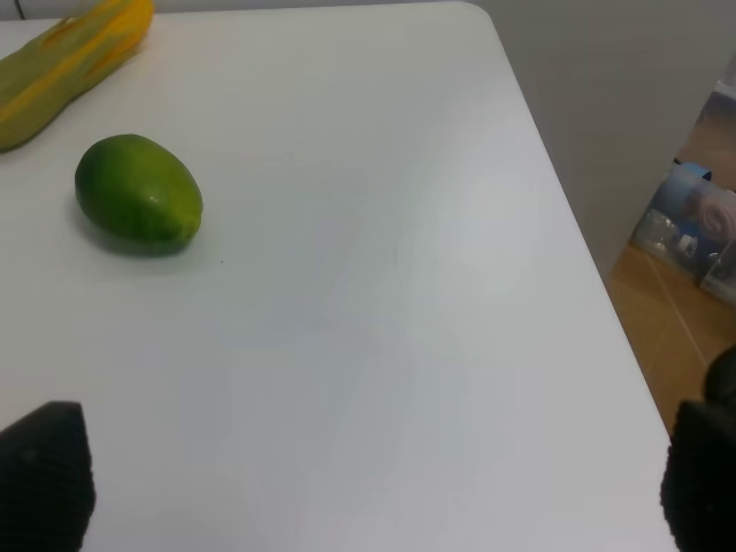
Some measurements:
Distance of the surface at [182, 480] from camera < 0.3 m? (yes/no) no
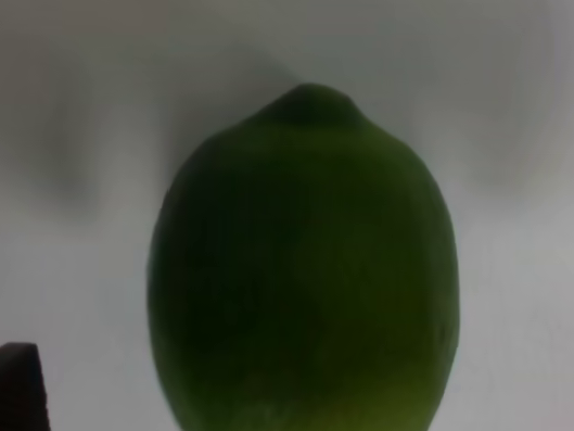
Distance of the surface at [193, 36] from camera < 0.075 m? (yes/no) no
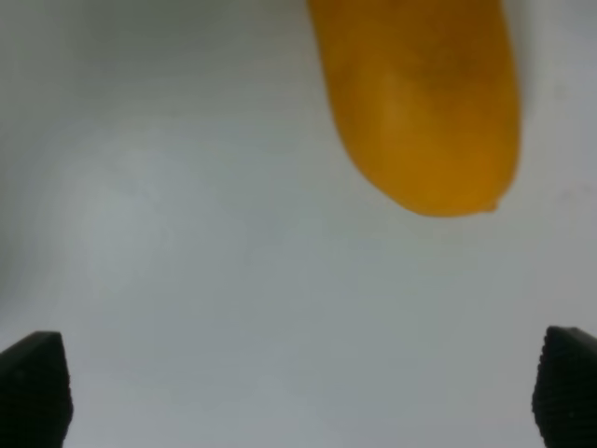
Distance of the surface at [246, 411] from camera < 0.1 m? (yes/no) no
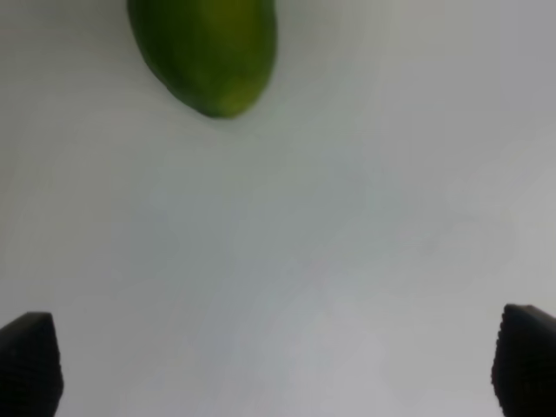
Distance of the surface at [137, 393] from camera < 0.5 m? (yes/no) yes
